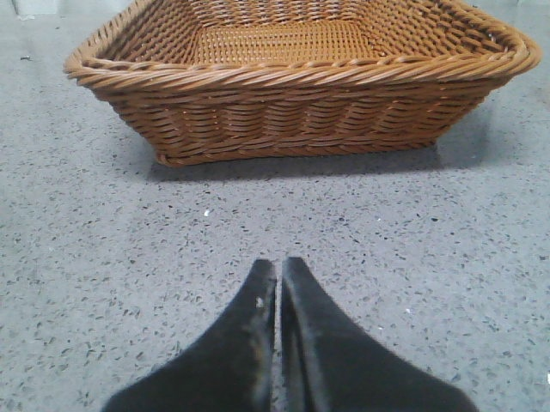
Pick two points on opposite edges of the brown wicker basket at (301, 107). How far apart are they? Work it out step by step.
True size ≈ 20.9 cm
Edges: (76, 83), (507, 83)
Size in the image = 507 − 76 = 431 px
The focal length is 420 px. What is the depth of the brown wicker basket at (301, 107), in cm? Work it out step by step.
Distance from the camera = focal length × true size ÷ size in the image = 420 × 20.9 ÷ 431 = 20.4 cm
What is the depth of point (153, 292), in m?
0.177
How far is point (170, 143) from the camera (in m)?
0.239
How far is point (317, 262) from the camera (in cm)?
18.8
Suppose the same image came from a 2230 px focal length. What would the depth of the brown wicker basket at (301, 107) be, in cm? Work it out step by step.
Distance from the camera = focal length × true size ÷ size in the image = 2230 × 20.9 ÷ 431 = 108.1 cm
